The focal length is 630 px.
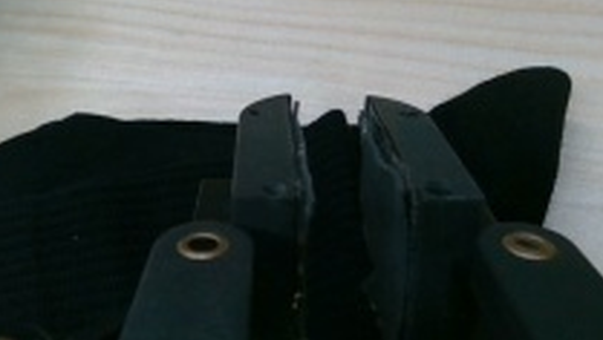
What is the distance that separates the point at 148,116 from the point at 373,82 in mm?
74

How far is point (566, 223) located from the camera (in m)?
0.16

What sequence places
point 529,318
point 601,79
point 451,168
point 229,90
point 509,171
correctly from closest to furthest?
point 529,318 < point 451,168 < point 509,171 < point 601,79 < point 229,90

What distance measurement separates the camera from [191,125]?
0.626 feet

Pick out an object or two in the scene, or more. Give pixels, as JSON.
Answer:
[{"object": "black cloth", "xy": [21, 229]}]

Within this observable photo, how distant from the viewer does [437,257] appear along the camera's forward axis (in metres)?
0.08

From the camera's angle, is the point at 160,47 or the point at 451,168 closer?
the point at 451,168

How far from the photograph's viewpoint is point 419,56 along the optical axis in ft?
0.64

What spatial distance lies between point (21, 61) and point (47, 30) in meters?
0.02

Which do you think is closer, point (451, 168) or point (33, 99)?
point (451, 168)

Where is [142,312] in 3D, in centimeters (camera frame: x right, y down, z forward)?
(-1.5, 1.4, 6.2)

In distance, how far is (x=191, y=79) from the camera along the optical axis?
20.6 cm

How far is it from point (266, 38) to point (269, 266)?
5.56 inches

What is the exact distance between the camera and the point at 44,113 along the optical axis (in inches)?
8.33

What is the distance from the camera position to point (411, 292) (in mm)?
79

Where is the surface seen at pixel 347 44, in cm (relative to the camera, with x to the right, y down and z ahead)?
(1.5, -4.1, 20.1)

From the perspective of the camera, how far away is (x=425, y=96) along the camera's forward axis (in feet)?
0.61

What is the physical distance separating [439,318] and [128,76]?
0.16m
